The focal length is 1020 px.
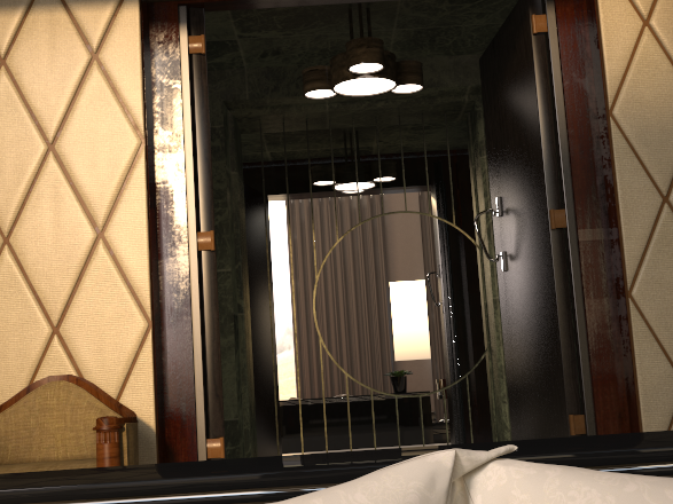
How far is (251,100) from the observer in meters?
4.93

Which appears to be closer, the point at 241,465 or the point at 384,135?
the point at 241,465

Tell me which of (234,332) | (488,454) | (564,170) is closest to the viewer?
(488,454)

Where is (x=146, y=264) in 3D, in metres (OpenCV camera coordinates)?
(-0.60, 0.04, 3.20)

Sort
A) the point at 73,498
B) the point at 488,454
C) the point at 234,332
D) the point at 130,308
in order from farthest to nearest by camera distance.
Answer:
the point at 234,332
the point at 130,308
the point at 73,498
the point at 488,454

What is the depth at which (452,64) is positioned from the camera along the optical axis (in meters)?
4.94

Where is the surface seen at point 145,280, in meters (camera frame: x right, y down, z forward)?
(-0.60, 0.09, 3.19)

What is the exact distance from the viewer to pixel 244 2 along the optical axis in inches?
137

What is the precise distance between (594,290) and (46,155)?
183 centimetres

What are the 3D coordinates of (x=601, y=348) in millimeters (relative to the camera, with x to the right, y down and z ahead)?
(858, 314, 3298)

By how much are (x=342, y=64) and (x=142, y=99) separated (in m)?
1.08

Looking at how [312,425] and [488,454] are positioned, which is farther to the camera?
[312,425]

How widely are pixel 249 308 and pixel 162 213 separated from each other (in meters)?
1.80

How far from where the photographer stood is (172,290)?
10.9 feet

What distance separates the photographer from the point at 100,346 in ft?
10.4

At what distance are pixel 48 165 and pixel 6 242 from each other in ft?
0.91

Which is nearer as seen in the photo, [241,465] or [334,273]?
[241,465]

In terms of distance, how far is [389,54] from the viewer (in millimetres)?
4112

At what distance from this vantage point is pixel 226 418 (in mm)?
4711

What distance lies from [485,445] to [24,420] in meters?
2.17

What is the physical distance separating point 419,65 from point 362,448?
192 cm

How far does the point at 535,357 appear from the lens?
3.64 meters

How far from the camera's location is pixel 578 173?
11.1ft
